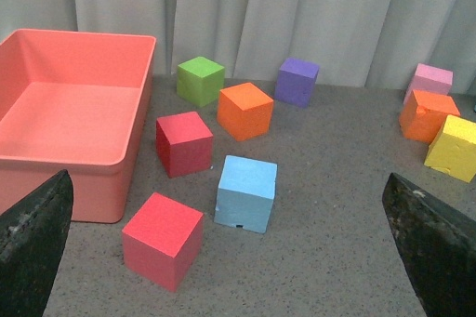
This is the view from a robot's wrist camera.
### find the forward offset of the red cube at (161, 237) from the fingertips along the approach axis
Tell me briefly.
16.7 cm from the fingertips.

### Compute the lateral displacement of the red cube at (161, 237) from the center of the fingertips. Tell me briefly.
Estimate: 3.8 cm to the left.

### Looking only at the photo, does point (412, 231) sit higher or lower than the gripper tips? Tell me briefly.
In the photo, point (412, 231) appears lower than the gripper tips.

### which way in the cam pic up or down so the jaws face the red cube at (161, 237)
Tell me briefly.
Direction: down.

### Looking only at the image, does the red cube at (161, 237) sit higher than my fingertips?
No.

